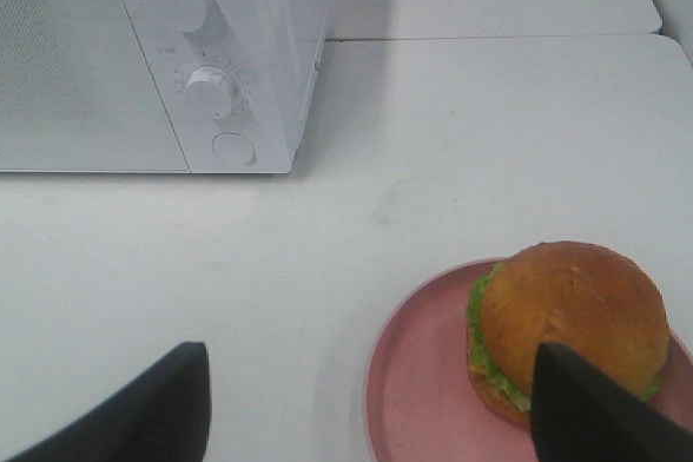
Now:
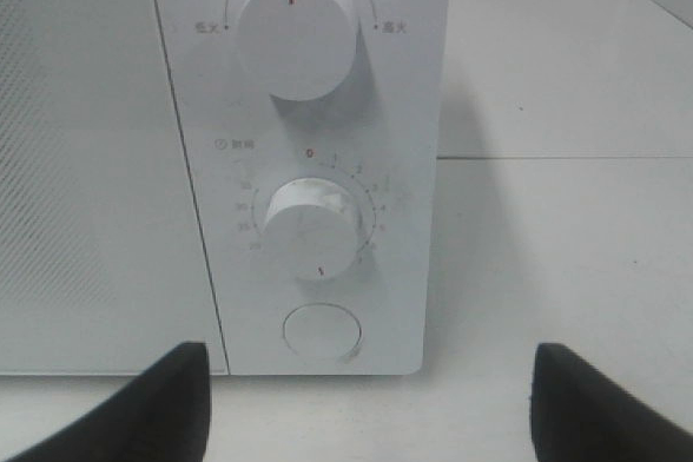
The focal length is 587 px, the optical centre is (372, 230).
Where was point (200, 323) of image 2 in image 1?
[167, 141]
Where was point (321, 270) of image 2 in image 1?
[217, 114]
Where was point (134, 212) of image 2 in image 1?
[125, 85]
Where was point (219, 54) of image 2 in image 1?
[151, 8]
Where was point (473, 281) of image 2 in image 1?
[346, 124]
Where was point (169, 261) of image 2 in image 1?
[147, 110]
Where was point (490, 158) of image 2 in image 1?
[389, 39]
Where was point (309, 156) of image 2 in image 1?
[203, 56]
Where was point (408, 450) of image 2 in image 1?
[281, 210]
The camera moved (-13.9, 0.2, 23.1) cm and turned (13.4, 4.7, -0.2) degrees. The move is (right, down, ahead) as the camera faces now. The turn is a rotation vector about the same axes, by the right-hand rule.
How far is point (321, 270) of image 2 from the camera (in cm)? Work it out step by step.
Match in image 1: (217, 114)
Lens distortion: small
Without the rotation = (217, 114) rotated by (-13.4, -4.7, 0.2) degrees = (168, 251)
Disparity in x = 168 - 321 = -153 px
Pixels from centre = 168 - 372 = -204 px
Depth = (focal length * move right - pixels from centre * move ahead) / disparity = (587 * (-13.9) - (-204) * 23.1) / (-153) = (-8159.3 - (-4712.4)) / (-153) = -3446.9 / (-153) = 22.5 cm
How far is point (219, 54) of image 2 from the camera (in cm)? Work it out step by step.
Match in image 1: (151, 8)
Lens distortion: small
Without the rotation = (151, 8) rotated by (-13.4, -4.7, 0.2) degrees = (109, 149)
Disparity in x = 109 - 219 = -110 px
Pixels from centre = 109 - 372 = -263 px
Depth = (focal length * move right - pixels from centre * move ahead) / disparity = (587 * (-13.9) - (-263) * 23.1) / (-110) = (-8159.3 - (-6075.3)) / (-110) = -2084 / (-110) = 18.9 cm
